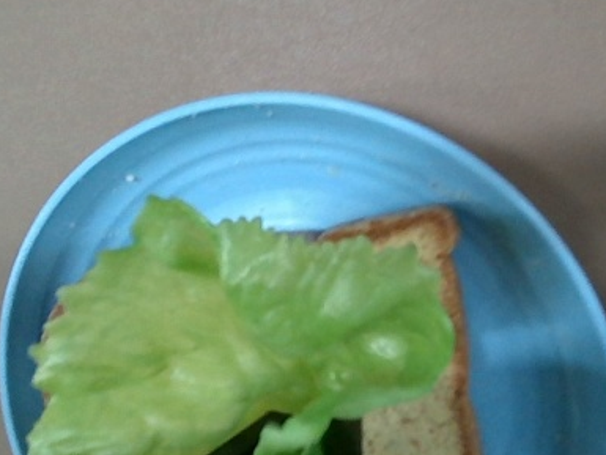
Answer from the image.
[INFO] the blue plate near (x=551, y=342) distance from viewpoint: 17.2 centimeters
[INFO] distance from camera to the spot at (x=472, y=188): 16.3 centimeters
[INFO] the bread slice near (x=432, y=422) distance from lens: 16.9 centimeters
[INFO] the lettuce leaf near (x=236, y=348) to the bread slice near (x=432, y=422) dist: 6.3 centimeters
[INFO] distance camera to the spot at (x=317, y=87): 19.3 centimeters
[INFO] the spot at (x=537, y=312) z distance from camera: 17.2 centimeters
